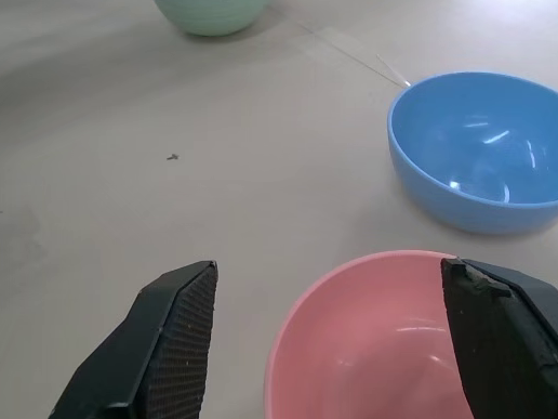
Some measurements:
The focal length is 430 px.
What distance is point (52,238) from the camera at, in m?
0.296 m
Work out which of point (454,263) and point (400,63) is closer to the camera.
Point (454,263)
Seen from the camera, which is farther off, point (204,154) or point (155,317)?
Point (204,154)
What's the camera depth reading for point (530,125), in m?
0.300 m
please estimate depth for point (501,119)
I need it in m.
0.309 m
How far is point (52,238) from point (204,154), in m?
0.125 m
